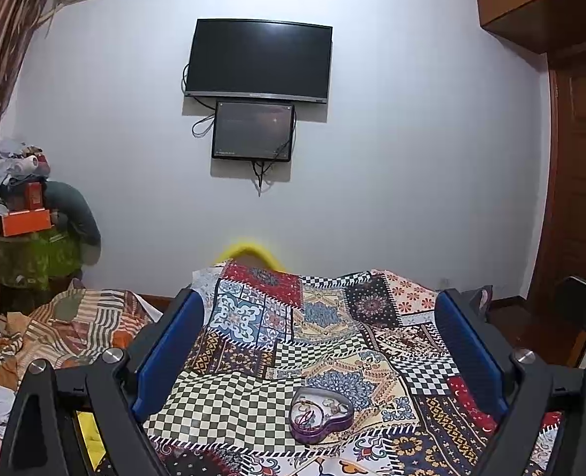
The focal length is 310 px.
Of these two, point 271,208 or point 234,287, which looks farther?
point 271,208

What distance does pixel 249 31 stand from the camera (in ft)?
4.21

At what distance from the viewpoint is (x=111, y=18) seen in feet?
3.98

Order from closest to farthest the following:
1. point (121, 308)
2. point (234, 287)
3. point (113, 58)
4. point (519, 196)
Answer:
point (234, 287) → point (121, 308) → point (113, 58) → point (519, 196)

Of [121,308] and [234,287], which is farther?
[121,308]

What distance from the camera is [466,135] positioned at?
1580 mm

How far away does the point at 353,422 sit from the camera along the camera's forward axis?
41.0 cm

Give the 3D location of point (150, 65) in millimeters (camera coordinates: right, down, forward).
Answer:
(-801, -909, 1333)

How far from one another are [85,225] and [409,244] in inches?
73.05

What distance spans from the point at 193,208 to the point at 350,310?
1023 mm

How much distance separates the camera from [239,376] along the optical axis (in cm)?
53.2

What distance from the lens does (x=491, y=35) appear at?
1.42 meters

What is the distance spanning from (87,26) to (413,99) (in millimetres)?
2068

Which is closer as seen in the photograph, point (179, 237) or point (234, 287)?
point (234, 287)

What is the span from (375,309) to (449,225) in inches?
44.69

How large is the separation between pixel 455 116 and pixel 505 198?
27.10 inches

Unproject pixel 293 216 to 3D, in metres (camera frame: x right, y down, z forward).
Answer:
(0.005, -0.115, 1.609)

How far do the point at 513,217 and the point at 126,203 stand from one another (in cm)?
251.1

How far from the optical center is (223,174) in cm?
152.2

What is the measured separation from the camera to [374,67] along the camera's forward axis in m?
1.44

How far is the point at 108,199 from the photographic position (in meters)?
1.48

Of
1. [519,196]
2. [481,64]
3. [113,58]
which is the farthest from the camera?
[519,196]

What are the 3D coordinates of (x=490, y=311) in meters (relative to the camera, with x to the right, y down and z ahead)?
(1.459, 0.591, 1.894)
